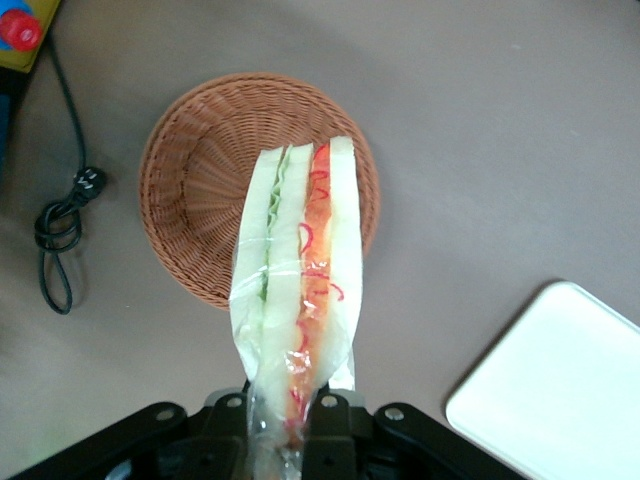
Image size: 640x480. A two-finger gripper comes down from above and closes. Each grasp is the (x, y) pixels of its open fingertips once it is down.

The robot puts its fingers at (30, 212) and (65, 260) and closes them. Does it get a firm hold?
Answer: No

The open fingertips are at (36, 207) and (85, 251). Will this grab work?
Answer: Yes

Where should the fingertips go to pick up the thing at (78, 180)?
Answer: [[50, 193], [87, 217]]

